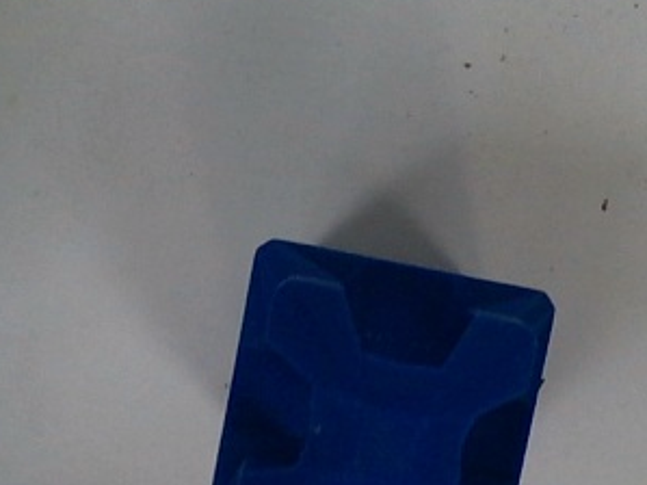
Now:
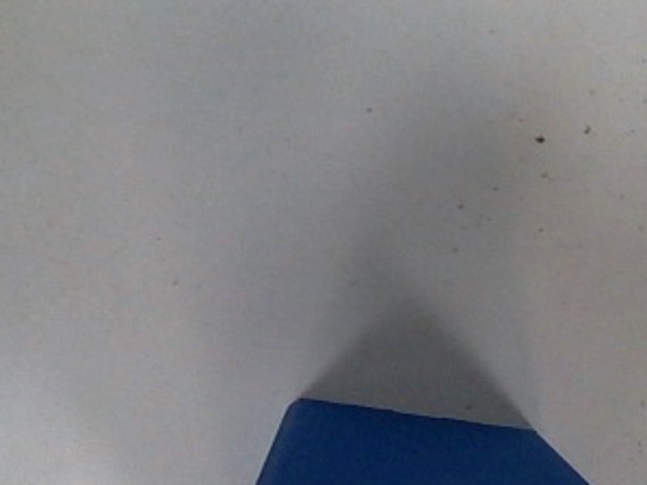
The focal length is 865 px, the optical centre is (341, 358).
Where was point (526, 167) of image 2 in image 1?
[458, 86]
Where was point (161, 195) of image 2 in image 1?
[182, 107]
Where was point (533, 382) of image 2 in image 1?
[466, 249]
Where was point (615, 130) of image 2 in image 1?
[525, 58]
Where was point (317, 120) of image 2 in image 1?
[300, 51]
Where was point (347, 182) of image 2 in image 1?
[322, 97]
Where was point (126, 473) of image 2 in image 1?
[151, 322]
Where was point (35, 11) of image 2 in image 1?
out of view
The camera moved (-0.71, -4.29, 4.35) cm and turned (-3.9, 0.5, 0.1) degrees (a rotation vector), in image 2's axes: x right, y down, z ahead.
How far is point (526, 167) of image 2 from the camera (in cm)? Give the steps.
Match in image 1: (458, 86)
Lens distortion: small
Corrected for the turn = (458, 86) rotated by (3.9, -0.5, -0.1) degrees = (453, 20)
Disparity in y = 20 - 167 = -147 px
Pixels from centre = 20 - 358 = -338 px
Depth = (focal length × move down - pixels from centre × move ahead) / disparity = (865 × (-4.29) - (-338) × 4.35) / (-147) = (-3710.85 - (-1470.3)) / (-147) = -2240.55 / (-147) = 15.2 cm
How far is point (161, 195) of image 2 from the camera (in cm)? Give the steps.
Match in image 1: (182, 107)
Lens distortion: small
Corrected for the turn = (182, 107) rotated by (3.9, -0.5, -0.1) degrees = (170, 42)
Disparity in y = 42 - 195 = -153 px
Pixels from centre = 42 - 358 = -316 px
Depth = (focal length × move down - pixels from centre × move ahead) / disparity = (865 × (-4.29) - (-316) × 4.35) / (-153) = (-3710.85 - (-1374.6)) / (-153) = -2336.25 / (-153) = 15.3 cm
